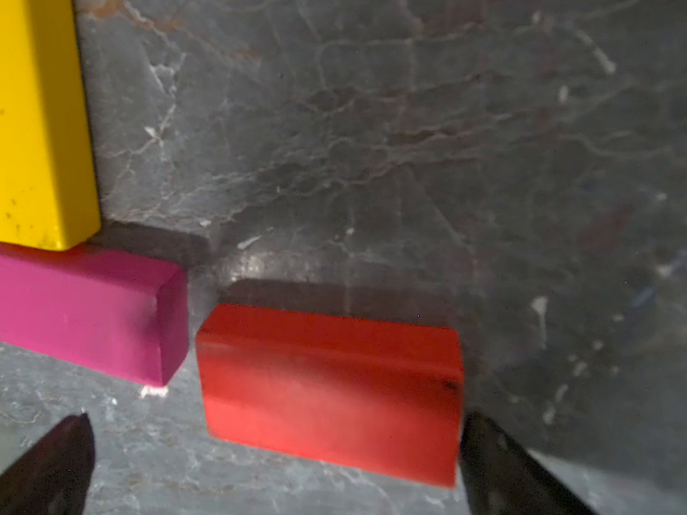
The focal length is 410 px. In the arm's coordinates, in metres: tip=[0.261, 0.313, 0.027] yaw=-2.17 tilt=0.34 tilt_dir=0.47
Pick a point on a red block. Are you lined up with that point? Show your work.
Red block: at (329, 390)
Spot straight below the gripper: (292, 429)
Error right in the picture ~ 0.007 m
Error up in the picture ~ 0.012 m
Picture right, in the arm's axes = (cos(yaw), sin(yaw)) = (cos(-2.17), sin(-2.17)) = (-0.564, -0.826)
Picture up, in the arm's axes = (-sin(yaw), cos(yaw)) = (0.826, -0.564)
Move = error right * picture right + error up * picture up = 0.007 * (-0.564, -0.826) + 0.012 * (0.826, -0.564) = (0.006, -0.013) m
New position = tip + move = (0.261, 0.313) + (0.006, -0.013) = (0.267, 0.300) m
Distance to move = sqrt(0.006**2 + (-0.013)**2) = 0.014 m
Lined up (within 0.02 m)? 0.014 < 0.02, so yes
